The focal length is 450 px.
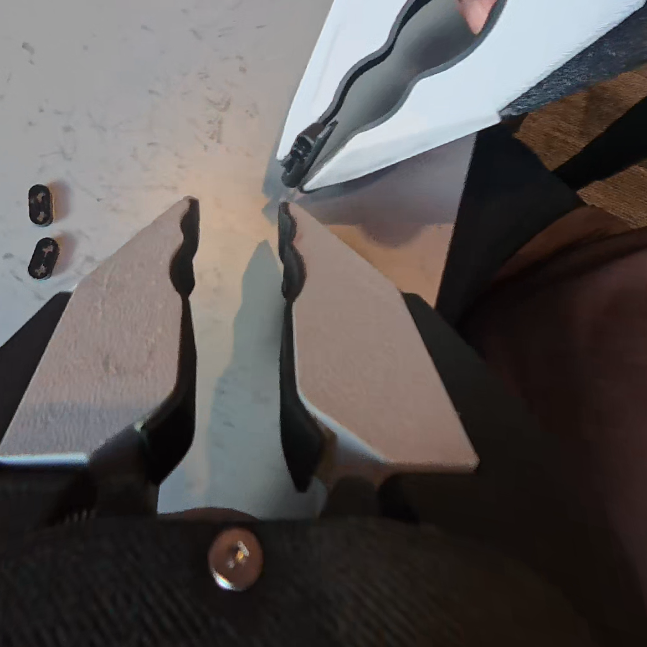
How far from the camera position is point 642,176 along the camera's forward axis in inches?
46.51

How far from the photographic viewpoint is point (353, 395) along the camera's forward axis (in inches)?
3.07

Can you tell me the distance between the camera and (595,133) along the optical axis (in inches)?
45.39

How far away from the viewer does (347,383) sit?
0.080 meters

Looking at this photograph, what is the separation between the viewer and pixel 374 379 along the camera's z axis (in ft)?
0.265

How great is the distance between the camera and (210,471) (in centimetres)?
16.3

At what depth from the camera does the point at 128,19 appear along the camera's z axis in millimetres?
157

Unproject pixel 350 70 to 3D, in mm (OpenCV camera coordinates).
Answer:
(8, -79, 132)

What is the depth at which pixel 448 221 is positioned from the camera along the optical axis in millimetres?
200

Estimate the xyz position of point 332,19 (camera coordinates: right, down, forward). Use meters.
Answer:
(0.003, -0.095, 0.128)

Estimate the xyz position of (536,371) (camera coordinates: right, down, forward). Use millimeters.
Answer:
(96, 19, 239)

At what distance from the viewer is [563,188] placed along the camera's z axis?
343 mm

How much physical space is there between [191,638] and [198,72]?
184 mm
